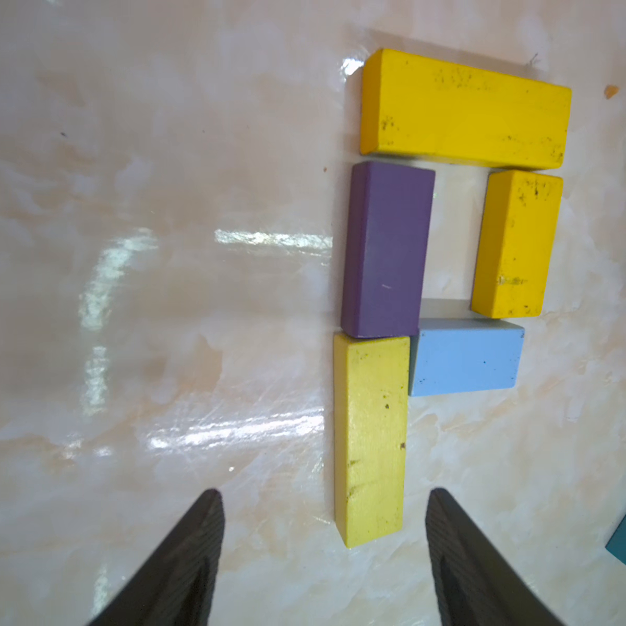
(1) Within 3 centimeters, is the end effector aimed at the purple block near (x=387, y=249)?
Solution: No
(2) Within 5 centimeters, is the end effector aimed at the light blue block near (x=466, y=363)?
Solution: No
(3) Within 4 centimeters, is the end effector aimed at the short yellow block near (x=516, y=244)?
Solution: No
(4) Within 4.6 centimeters, is the end effector aimed at the long yellow block near (x=466, y=107)?
Solution: No
(5) Within 1 centimeter, is the end effector aimed at the paler yellow block near (x=370, y=439)?
Solution: No
(6) How far is the paler yellow block near (x=370, y=439) in front of your fingers, counting only the direction they point in cm?
Solution: 4.5
(7) Measured only along the gripper's pointing direction, how far away from the fingertips is the light blue block near (x=466, y=363) in cm?
Solution: 6.6
